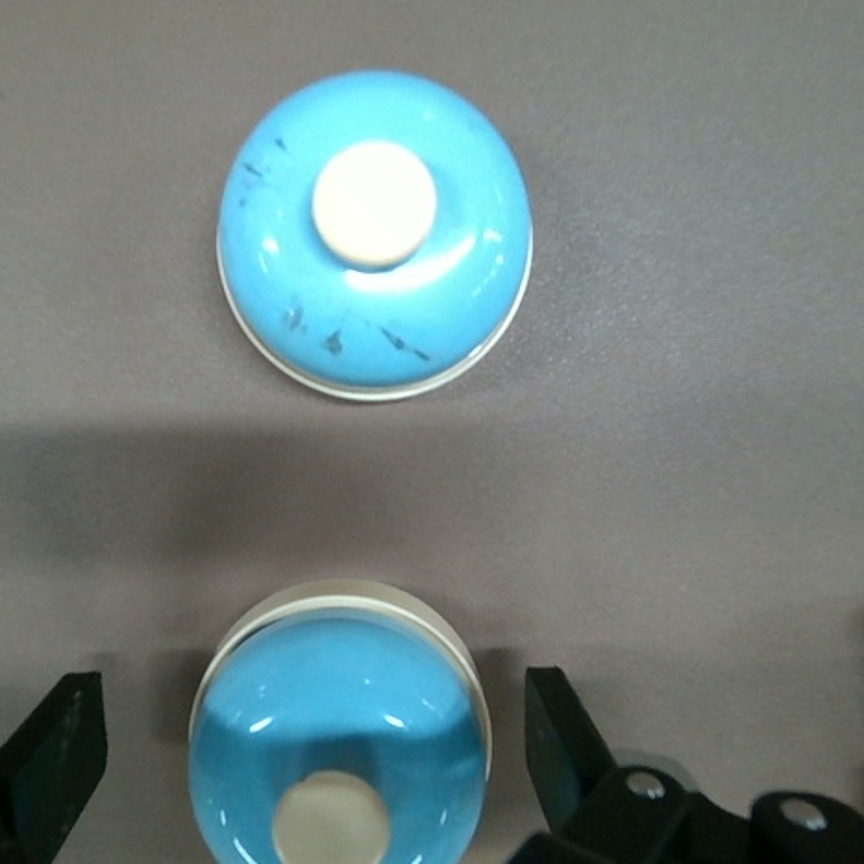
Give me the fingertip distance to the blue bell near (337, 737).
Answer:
0.044 metres.
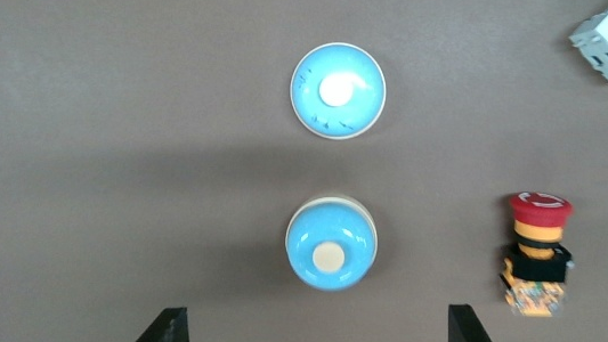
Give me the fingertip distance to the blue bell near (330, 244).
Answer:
0.114 metres.
